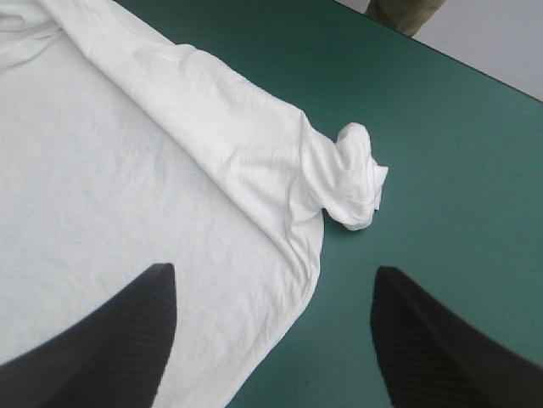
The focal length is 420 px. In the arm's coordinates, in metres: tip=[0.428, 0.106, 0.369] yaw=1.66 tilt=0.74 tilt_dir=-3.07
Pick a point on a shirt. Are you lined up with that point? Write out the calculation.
Shirt: pixel (128, 153)
Spot straight below the gripper: (262, 334)
Error right in the image: about -0.147 m
Error up in the image: about 0.178 m
Image right, in the arm's axes = (cos(yaw), sin(yaw)) = (cos(1.66), sin(1.66)) = (-0.089, 0.996)
Image up, in the arm's axes = (-sin(yaw), cos(yaw)) = (-0.996, -0.089)
Move = error right * image right + error up * image up = -0.147 * (-0.089, 0.996) + 0.178 * (-0.996, -0.089) = (-0.164, -0.162) m
Goal = tip + move = (0.428, 0.106) + (-0.164, -0.162) = (0.264, -0.056) m
Distance to move = sqrt((-0.164)^2 + (-0.162)^2) = 0.231 m
Lined up (within 0.02 m)? 0.231 >= 0.02, so no
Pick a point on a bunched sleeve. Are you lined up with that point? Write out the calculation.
Bunched sleeve: pixel (355, 183)
Spot straight below the gripper: (262, 334)
Error right in the image: about 0.087 m
Error up in the image: about 0.139 m
Image right, in the arm's axes = (cos(yaw), sin(yaw)) = (cos(1.66), sin(1.66)) = (-0.089, 0.996)
Image up, in the arm's axes = (-sin(yaw), cos(yaw)) = (-0.996, -0.089)
Move = error right * image right + error up * image up = 0.087 * (-0.089, 0.996) + 0.139 * (-0.996, -0.089) = (-0.146, 0.074) m
Goal = tip + move = (0.428, 0.106) + (-0.146, 0.074) = (0.282, 0.180) m
Distance to move = sqrt((-0.146)^2 + 0.074^2) = 0.164 m
Lined up (within 0.02 m)? 0.164 >= 0.02, so no
